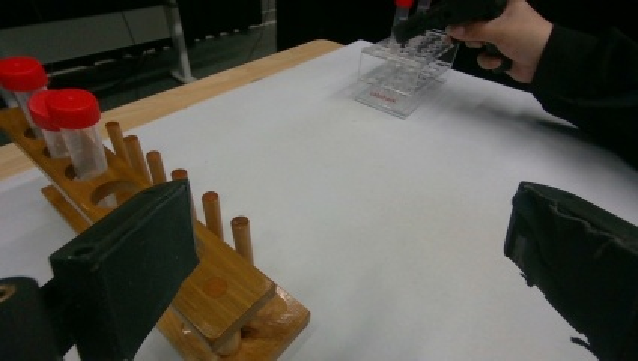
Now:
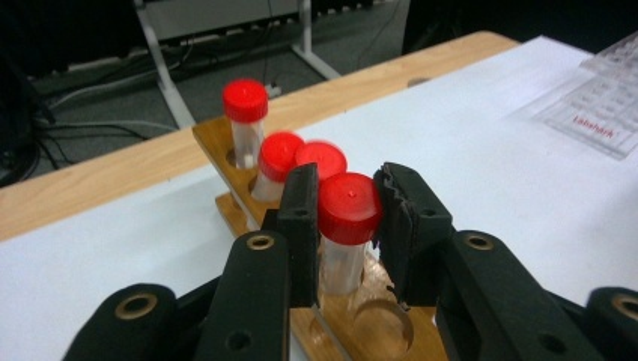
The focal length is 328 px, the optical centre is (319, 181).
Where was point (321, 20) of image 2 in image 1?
[199, 45]
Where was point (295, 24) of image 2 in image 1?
[172, 51]
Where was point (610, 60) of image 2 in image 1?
[382, 47]
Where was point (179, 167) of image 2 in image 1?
[8, 176]
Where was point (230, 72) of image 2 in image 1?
[104, 103]
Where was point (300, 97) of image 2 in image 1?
[147, 102]
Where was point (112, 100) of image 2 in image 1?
out of view
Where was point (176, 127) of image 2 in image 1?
hidden
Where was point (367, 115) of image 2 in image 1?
[206, 108]
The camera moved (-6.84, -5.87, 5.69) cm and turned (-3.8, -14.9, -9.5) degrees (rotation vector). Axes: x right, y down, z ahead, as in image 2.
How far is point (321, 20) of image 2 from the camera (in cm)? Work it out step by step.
Match in image 1: (199, 45)
Lens distortion: small
With the camera's turn undone = (199, 45) rotated by (3.8, 14.9, 9.5) degrees = (312, 15)
Shift in x = 312 - 321 = -9 px, too small to triangulate
Depth ≈ 223.0 cm
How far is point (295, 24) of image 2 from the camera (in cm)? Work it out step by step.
Match in image 1: (172, 51)
Lens distortion: small
With the camera's turn undone = (172, 51) rotated by (3.8, 14.9, 9.5) degrees = (286, 20)
Shift in x = 286 - 295 = -9 px, too small to triangulate
Depth ≈ 216.4 cm
